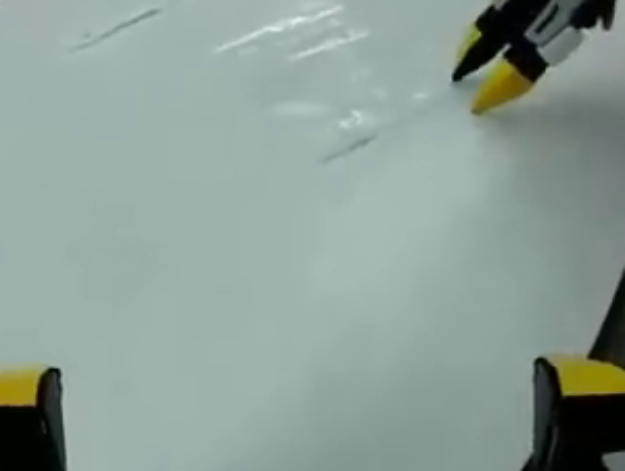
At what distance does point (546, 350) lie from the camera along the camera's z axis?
19.2 centimetres

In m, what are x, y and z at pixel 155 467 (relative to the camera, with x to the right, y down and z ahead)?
(-0.067, 0.106, 0.170)

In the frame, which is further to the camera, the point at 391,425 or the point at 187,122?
the point at 187,122

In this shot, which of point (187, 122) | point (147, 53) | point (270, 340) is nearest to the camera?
point (270, 340)

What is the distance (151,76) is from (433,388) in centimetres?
36.2

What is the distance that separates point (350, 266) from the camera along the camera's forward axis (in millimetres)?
236

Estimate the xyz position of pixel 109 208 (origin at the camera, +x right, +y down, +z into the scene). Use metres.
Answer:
(-0.135, -0.015, 0.274)

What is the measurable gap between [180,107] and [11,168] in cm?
16.0

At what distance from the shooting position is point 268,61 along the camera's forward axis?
384 millimetres

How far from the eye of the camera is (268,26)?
0.44m

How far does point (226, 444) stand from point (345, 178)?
173 millimetres

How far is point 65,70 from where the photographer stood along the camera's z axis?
419mm

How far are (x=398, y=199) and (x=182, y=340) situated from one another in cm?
14.7

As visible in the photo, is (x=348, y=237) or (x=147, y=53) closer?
(x=348, y=237)

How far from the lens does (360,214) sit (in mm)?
258

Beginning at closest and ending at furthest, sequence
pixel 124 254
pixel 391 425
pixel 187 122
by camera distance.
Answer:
pixel 391 425 < pixel 124 254 < pixel 187 122

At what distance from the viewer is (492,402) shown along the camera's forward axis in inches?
7.10

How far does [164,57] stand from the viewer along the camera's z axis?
0.41m

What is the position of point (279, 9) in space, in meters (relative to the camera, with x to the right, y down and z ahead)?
(-0.038, -0.262, 0.470)

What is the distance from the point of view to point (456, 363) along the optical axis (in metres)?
0.20

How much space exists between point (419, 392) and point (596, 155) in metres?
0.22

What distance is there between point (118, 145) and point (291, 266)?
0.18 meters

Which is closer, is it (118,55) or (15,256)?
(15,256)
